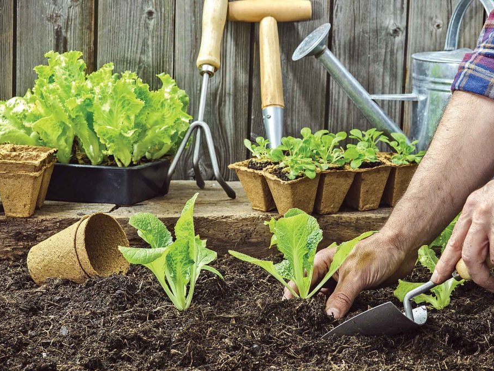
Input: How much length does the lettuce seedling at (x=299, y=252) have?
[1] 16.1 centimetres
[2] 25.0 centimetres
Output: 1
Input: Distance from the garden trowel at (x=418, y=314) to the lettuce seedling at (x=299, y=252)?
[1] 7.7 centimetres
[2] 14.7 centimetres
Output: 2
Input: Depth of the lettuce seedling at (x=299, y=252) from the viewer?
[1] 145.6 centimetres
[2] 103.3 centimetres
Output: 2
